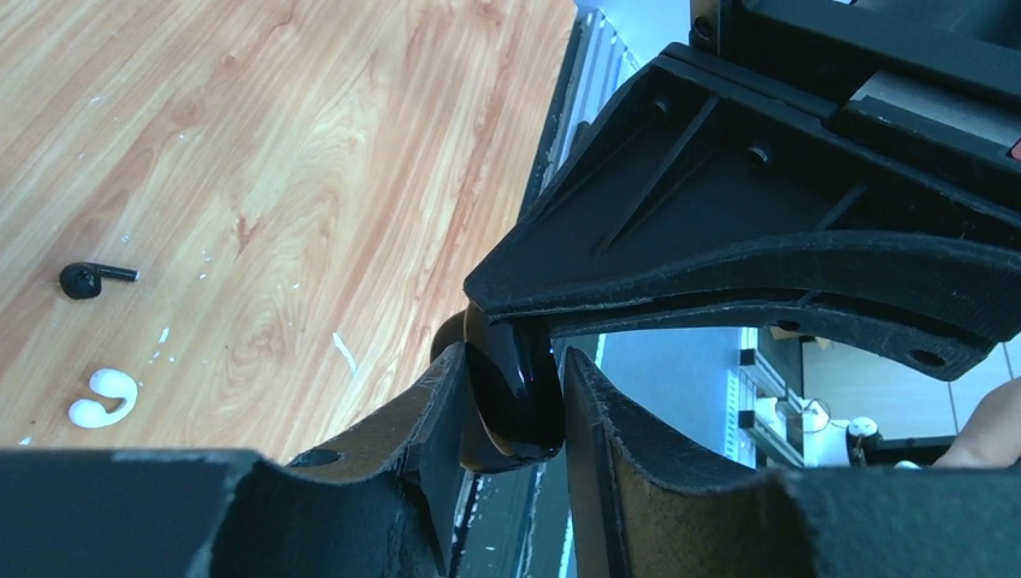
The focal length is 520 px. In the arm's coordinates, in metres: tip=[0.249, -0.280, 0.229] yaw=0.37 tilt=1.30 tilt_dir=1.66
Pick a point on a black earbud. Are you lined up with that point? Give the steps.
Black earbud: pixel (83, 276)
Where the gripper would land if it went straight down: (514, 354)
Gap right in the image ≈ -0.086 m
Gap up in the image ≈ 0.053 m
Image right, in the arm's axes = (cos(yaw), sin(yaw)) = (cos(0.37), sin(0.37)) = (0.932, 0.362)
Image up, in the arm's axes = (-sin(yaw), cos(yaw)) = (-0.362, 0.932)
Move = gap right * image right + gap up * image up = -0.086 * (0.932, 0.362) + 0.053 * (-0.362, 0.932) = (-0.099, 0.018) m
Goal = tip + move = (0.249, -0.280) + (-0.099, 0.018) = (0.150, -0.262) m
Distance to move = sqrt((-0.099)^2 + 0.018^2) = 0.101 m
Lined up (within 0.02 m)? 0.101 >= 0.02, so no
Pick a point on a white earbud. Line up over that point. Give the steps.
White earbud: pixel (111, 382)
Where the gripper would land if it went straight down: (514, 354)
Gap right in the image ≈ -0.065 m
Gap up in the image ≈ 0.003 m
Image right, in the arm's axes = (cos(yaw), sin(yaw)) = (cos(0.37), sin(0.37)) = (0.932, 0.362)
Image up, in the arm's axes = (-sin(yaw), cos(yaw)) = (-0.362, 0.932)
Move = gap right * image right + gap up * image up = -0.065 * (0.932, 0.362) + 0.003 * (-0.362, 0.932) = (-0.062, -0.021) m
Goal = tip + move = (0.249, -0.280) + (-0.062, -0.021) = (0.187, -0.301) m
Distance to move = sqrt((-0.062)^2 + (-0.021)^2) = 0.065 m
Lined up before moving (within 0.02 m)? 0.065 >= 0.02, so no
